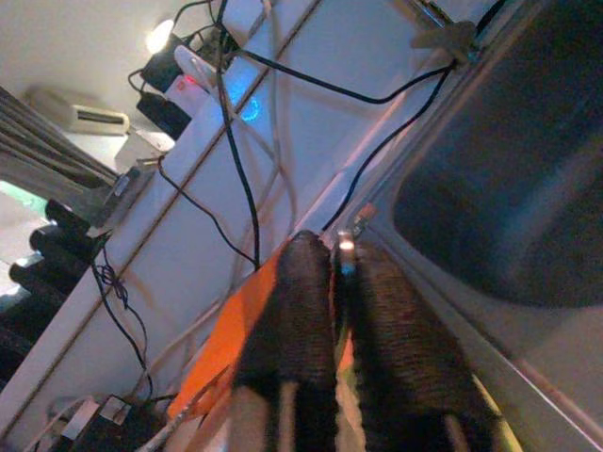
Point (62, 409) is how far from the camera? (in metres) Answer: ~0.573 metres.
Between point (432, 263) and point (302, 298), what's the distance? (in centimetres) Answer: ~21.4 centimetres.
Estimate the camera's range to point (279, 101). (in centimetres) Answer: ~49.2 centimetres.
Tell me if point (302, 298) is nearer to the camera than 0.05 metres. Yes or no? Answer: No.
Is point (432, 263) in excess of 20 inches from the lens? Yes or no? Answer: No.
